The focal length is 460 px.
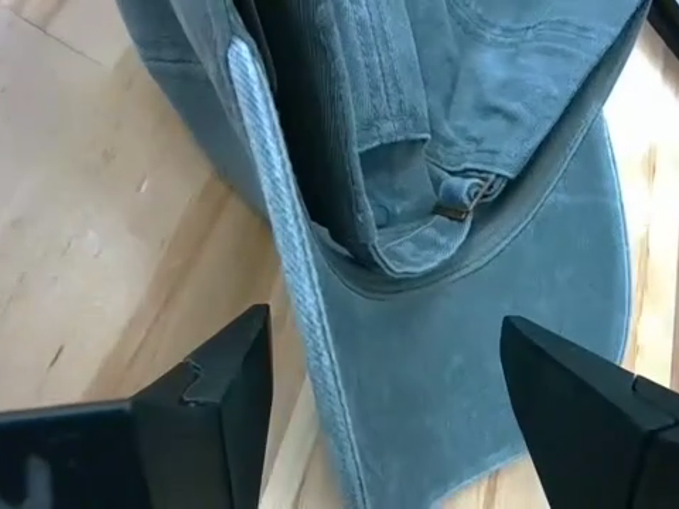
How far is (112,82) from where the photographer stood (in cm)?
13.2

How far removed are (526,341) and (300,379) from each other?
78 millimetres

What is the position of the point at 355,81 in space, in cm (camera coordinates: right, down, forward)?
(0.5, -5.3, 14.0)

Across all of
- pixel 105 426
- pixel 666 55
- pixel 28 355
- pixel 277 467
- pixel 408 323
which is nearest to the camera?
pixel 105 426

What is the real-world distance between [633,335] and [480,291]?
13.1cm

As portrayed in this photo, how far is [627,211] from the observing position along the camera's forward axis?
25.8 centimetres

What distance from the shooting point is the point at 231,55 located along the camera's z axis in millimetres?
73

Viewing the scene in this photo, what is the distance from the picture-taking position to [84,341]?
118 millimetres

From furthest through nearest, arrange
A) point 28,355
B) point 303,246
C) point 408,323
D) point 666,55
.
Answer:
point 666,55, point 408,323, point 28,355, point 303,246

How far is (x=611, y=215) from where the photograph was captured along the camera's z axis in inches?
7.22

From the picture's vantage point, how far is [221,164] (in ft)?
0.460

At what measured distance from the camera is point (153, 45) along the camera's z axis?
0.420ft

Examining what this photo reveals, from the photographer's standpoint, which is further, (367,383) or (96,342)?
(367,383)

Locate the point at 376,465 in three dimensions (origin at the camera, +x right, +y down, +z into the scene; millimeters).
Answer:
(12, 68, 145)

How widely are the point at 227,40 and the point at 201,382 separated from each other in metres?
0.053

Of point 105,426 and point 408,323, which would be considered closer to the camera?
point 105,426

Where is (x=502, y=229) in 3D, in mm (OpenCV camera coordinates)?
(61, -9, 165)

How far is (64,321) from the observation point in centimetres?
11.6

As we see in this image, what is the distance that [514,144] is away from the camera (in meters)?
0.152

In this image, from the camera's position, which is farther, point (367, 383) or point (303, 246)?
point (367, 383)

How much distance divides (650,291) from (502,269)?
14.6 centimetres

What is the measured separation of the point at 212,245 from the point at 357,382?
2.39 inches

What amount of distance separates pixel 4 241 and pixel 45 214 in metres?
0.010
